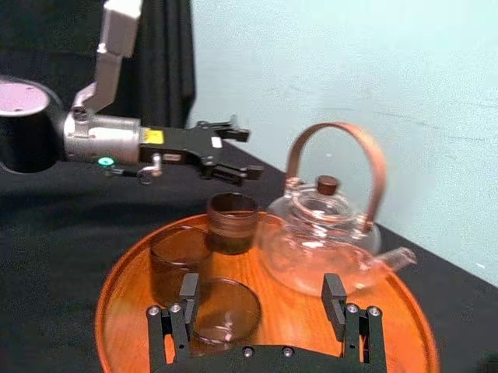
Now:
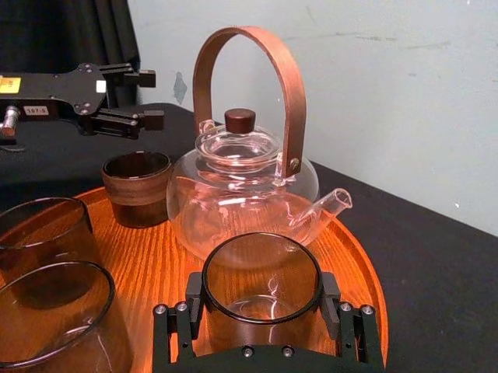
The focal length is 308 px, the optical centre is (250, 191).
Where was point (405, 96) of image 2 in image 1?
[444, 173]
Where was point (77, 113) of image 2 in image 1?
[203, 163]
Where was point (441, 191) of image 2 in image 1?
[467, 252]
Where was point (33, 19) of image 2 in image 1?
hidden
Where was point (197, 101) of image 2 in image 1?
[290, 164]
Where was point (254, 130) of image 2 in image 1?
[336, 193]
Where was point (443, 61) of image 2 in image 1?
[477, 153]
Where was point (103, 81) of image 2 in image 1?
[217, 138]
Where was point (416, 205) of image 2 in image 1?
[445, 260]
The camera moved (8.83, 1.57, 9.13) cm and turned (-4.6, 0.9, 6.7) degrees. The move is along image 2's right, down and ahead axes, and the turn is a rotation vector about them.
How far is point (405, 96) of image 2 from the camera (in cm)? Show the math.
In image 1: (444, 173)
Lens distortion: small
With the camera's turn undone = (444, 173) rotated by (4.6, -0.9, -6.7) degrees = (435, 126)
Shift in x = 435 - 405 = 30 px
Pixels from centre = 435 - 250 = 185 px
Depth = (focal length · move right - pixels from centre · move ahead) / shift = (308 · 8.83 - 185 · 9.13) / 30 = (2719.64 - 1689.05) / 30 = 1030.59 / 30 = 34.4 cm
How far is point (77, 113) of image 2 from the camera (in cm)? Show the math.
In image 1: (203, 163)
Lens distortion: small
With the camera's turn undone = (203, 163) rotated by (4.6, -0.9, -6.7) degrees = (193, 144)
Shift in x = 193 - 77 = 116 px
Pixels from centre = 193 - 250 = -57 px
Depth = (focal length · move right - pixels from centre · move ahead) / shift = (308 · 8.83 - (-57) · 9.13) / 116 = (2719.64 - (-520.41)) / 116 = 3240.05 / 116 = 27.9 cm
